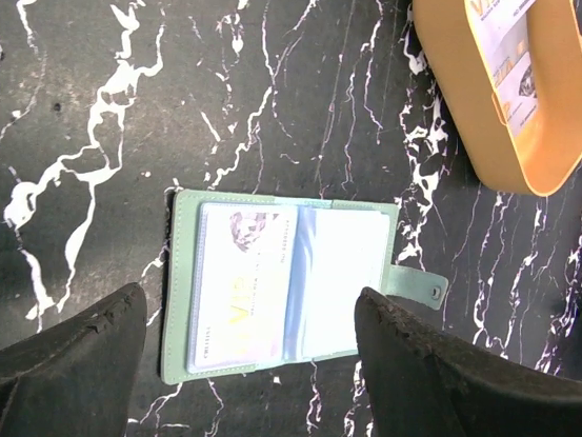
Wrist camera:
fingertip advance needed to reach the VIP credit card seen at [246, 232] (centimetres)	8.0
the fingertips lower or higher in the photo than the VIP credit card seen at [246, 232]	lower
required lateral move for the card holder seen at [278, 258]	right
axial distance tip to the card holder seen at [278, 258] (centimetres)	7.7
